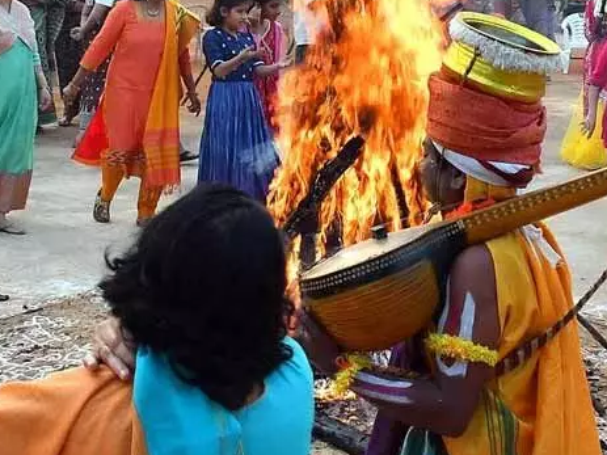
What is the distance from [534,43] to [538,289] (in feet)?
1.91

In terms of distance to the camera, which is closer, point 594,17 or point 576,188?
point 576,188

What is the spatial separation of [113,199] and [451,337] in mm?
8272

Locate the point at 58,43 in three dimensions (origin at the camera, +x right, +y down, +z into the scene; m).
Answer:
(-2.64, -1.98, 14.96)

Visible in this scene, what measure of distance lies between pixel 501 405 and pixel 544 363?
13cm

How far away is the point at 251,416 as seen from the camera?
2103mm

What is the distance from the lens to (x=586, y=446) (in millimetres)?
2938

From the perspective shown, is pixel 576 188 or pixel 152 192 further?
pixel 152 192

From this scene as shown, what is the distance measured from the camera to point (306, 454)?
2.25m

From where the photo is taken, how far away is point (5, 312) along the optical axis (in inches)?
298

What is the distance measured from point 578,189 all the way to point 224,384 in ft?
3.88

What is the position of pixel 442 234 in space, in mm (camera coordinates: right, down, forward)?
(293, 14, 2891)

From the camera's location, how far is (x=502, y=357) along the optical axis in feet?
9.47

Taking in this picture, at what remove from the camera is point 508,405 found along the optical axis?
2.91 metres

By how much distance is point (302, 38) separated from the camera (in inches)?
561

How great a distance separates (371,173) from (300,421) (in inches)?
165

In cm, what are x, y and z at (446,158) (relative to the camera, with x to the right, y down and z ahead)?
(33, -16, 315)

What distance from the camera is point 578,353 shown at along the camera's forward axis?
303 centimetres

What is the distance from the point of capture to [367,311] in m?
2.86

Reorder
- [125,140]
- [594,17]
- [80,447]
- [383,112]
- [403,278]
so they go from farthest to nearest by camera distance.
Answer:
[594,17] > [125,140] > [383,112] > [403,278] > [80,447]

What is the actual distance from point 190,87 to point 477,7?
25.6ft

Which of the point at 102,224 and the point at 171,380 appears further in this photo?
the point at 102,224

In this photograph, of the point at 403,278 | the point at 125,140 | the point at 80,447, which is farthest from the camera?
the point at 125,140
